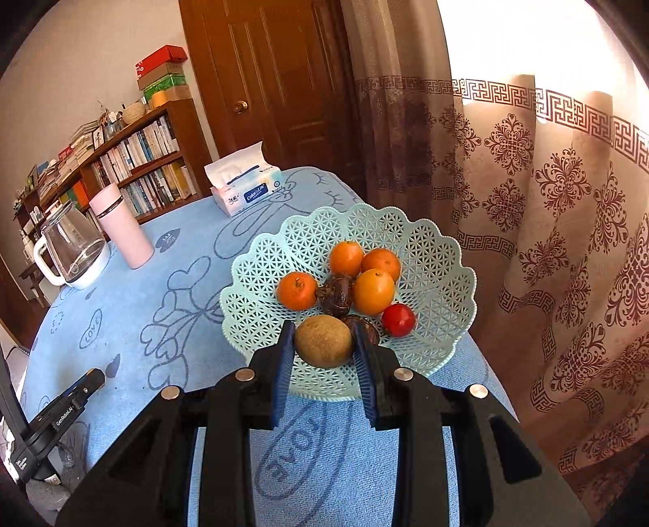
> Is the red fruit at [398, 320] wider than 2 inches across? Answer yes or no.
No
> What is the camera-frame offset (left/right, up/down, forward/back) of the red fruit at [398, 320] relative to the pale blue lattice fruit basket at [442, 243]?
Left: 2.1 inches, down: 2.6 inches, back: 1.0 inches
